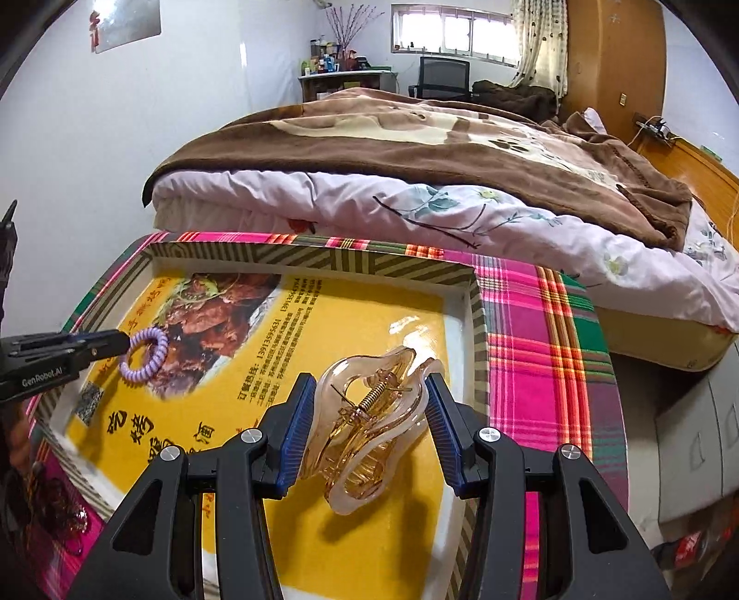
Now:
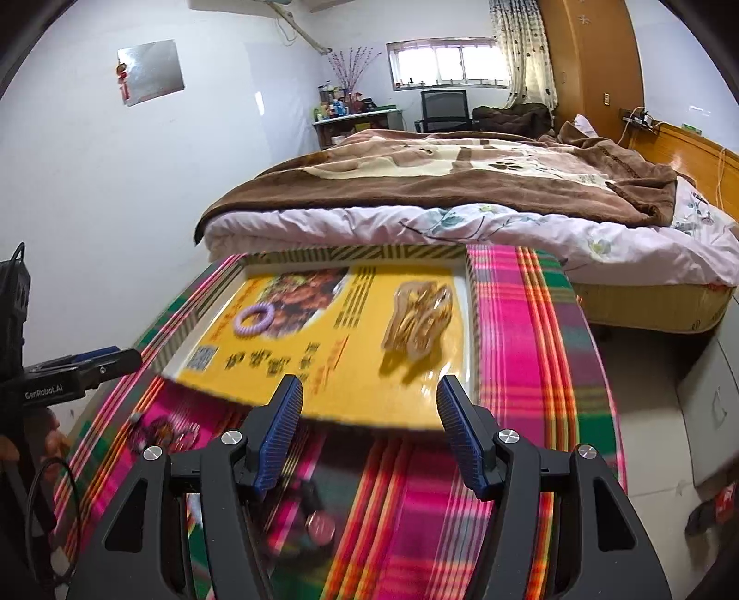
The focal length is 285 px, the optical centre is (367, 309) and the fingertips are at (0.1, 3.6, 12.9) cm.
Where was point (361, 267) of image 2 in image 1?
[299, 279]
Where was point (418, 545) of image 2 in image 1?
out of view
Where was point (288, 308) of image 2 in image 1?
[185, 342]
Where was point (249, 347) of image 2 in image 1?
[132, 405]
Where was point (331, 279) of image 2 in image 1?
[252, 295]
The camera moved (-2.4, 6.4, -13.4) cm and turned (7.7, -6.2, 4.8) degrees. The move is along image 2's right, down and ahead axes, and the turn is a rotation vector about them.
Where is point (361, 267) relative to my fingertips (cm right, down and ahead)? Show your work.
In image 1: (299, 279)
Lens distortion: small
With the camera's turn undone = (299, 279) rotated by (-7.7, 6.2, -4.8) degrees = (330, 322)
Disparity in y = 322 - 267 = 55 px
Pixels from centre = 322 - 309 = 13 px
Depth = (focal length * move down - pixels from centre * move ahead) / disparity = (285 * 6.4 - 13 * (-13.4)) / 55 = (1824 - (-174.2)) / 55 = 1998.2 / 55 = 36.3 cm
Right of the camera = (x - centre x) * depth / focal length = (361 - 367) * 36.3 / 285 = -0.8 cm
Down from the camera = (y - centre y) * depth / focal length = (267 - 309) * 36.3 / 285 = -5.3 cm
From the fingertips = (right, down, depth) - fingertips = (-0.8, -5.3, 36.3) - (0.1, 3.6, 12.9) = (-0.9, -8.9, 23.4) cm
Would closing now pinch that exact spot? no
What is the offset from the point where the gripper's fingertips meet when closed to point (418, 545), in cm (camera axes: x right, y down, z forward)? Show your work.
In image 1: out of view, so can't triangulate
Depth: about 13.0 cm
Right of the camera: about 3.2 cm
Down from the camera: about 14.7 cm
From the fingertips = (right, down, depth) - fingertips = (3.2, 14.7, 13.0) - (0.1, 3.6, 12.9) = (3.1, 11.1, 0.1) cm
Would closing now pinch that exact spot? no
